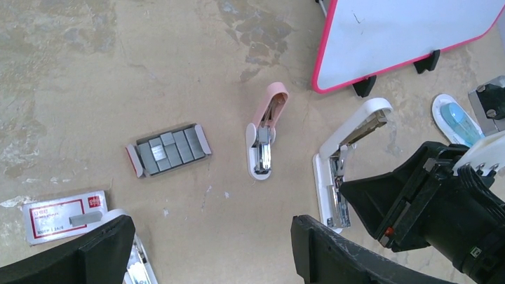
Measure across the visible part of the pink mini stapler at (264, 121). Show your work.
Physical span ≈ 10.8 cm
Endpoints: (252, 176), (274, 82)
Span in the image = √((274 − 252)² + (176 − 82)²) = 97 px
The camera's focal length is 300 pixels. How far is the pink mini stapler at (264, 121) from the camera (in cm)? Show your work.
Depth = focal length × physical span ÷ span in the image = 300 × 10.8 ÷ 97 = 33.4 cm
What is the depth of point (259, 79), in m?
0.38
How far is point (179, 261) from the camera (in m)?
0.32
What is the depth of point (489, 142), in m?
0.21
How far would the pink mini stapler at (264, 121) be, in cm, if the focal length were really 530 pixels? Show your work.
Depth = focal length × physical span ÷ span in the image = 530 × 10.8 ÷ 97 = 59.0 cm
